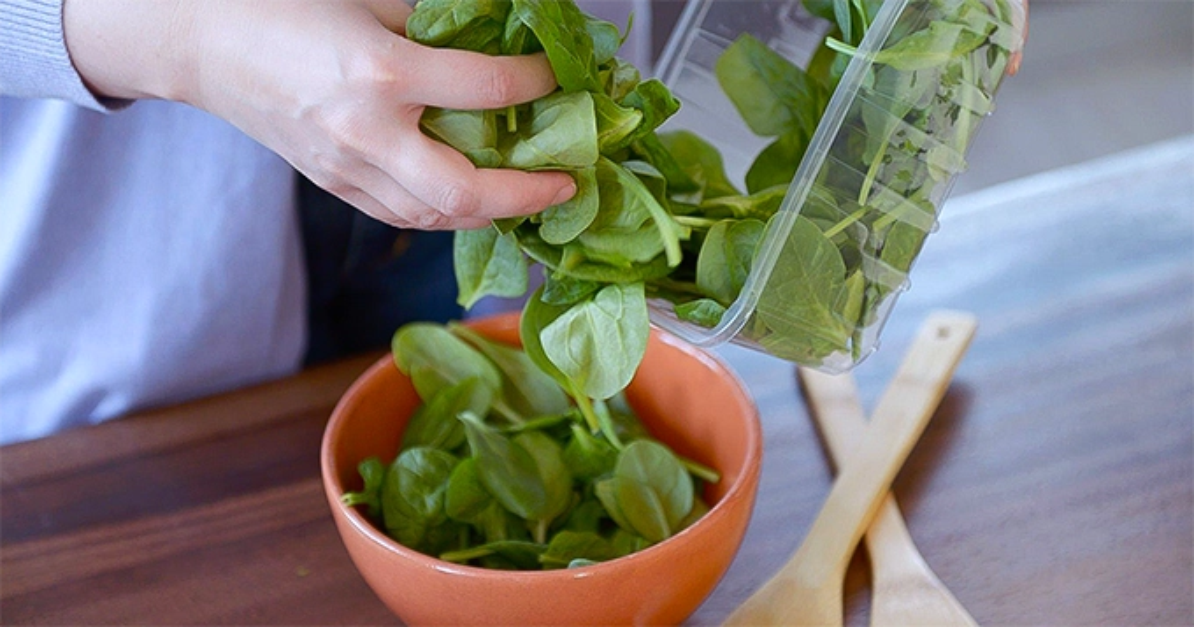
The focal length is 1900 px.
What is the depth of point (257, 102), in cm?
64.5
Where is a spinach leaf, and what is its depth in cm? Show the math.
Pixel: (805, 297)
Endpoints: (803, 362), (808, 220)
Size in pixels = √((808 - 803)² + (362 - 220)²) = 142 px
True size ≈ 4.9 cm
Depth = focal length · true size / size in pixels = 1900 · 4.9 / 142 = 65.6 cm
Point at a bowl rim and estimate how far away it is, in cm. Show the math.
Pixel: (552, 573)
Endpoints: (327, 496), (759, 457)
Size in pixels = √((759 - 327)² + (496 - 457)²) = 434 px
True size ≈ 15.9 cm
Depth = focal length · true size / size in pixels = 1900 · 15.9 / 434 = 69.6 cm
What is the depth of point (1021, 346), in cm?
87.0
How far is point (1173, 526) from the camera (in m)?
0.748
